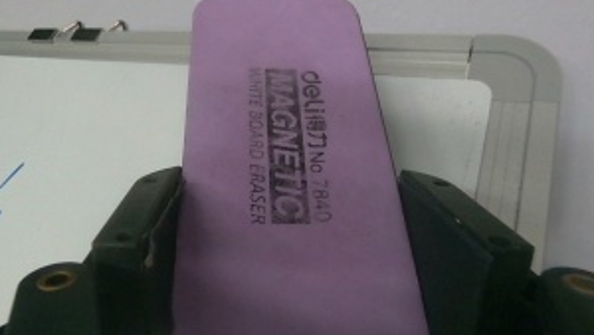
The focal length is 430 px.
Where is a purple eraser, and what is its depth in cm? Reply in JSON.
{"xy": [297, 304], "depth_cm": 8.2}
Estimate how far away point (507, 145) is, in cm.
12.2
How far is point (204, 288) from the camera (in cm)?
8.4
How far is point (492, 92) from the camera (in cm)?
13.1
